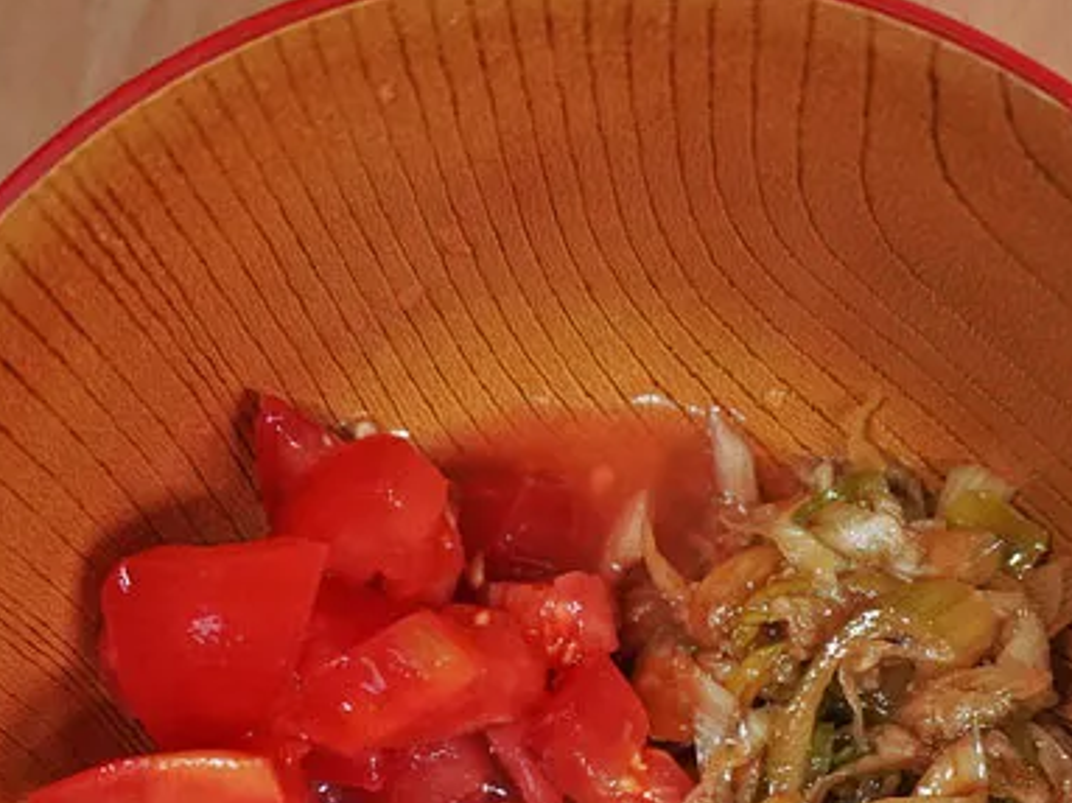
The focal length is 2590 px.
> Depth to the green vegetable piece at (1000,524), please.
Around 31.3 cm.
